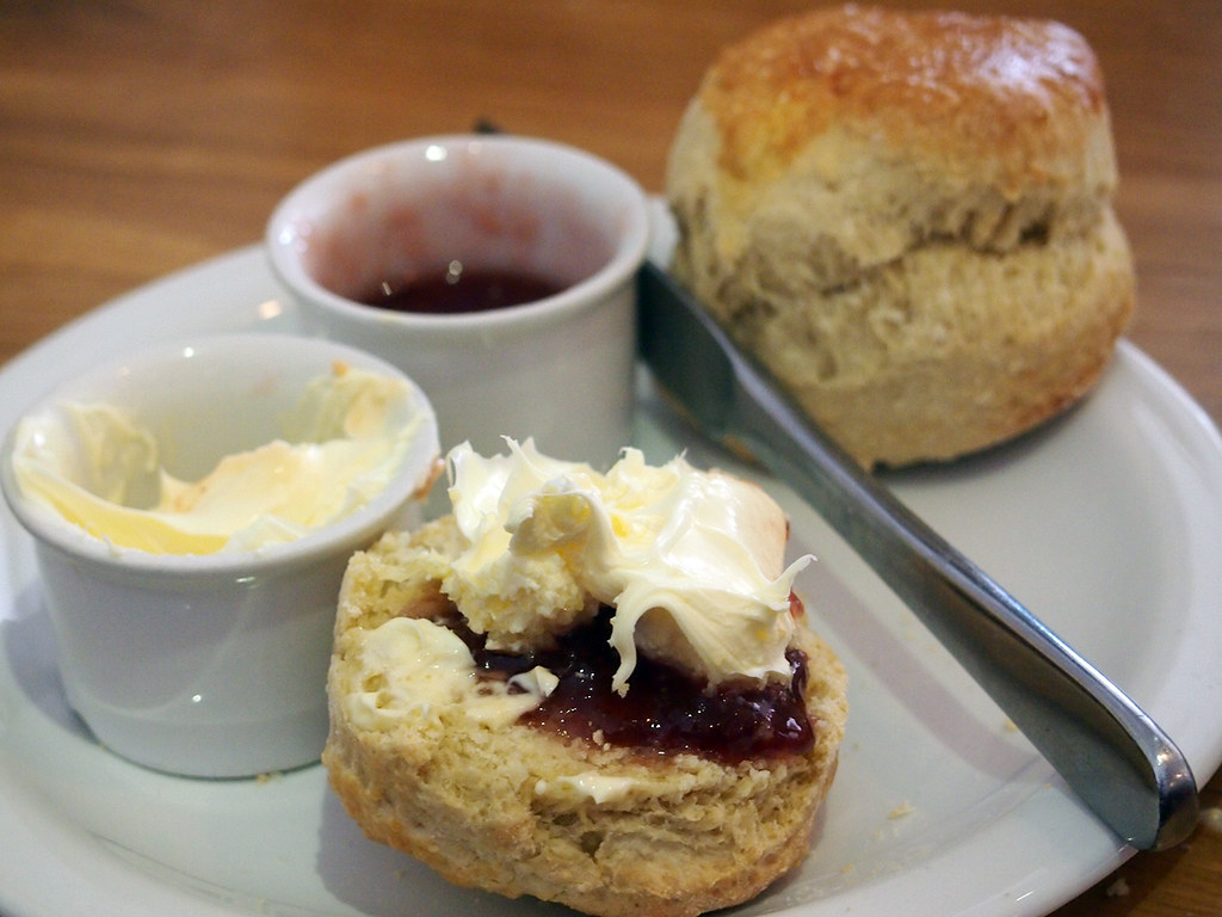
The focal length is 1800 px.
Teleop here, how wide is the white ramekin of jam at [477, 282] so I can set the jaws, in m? 0.069 metres
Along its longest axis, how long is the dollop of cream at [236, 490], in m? 0.059 metres
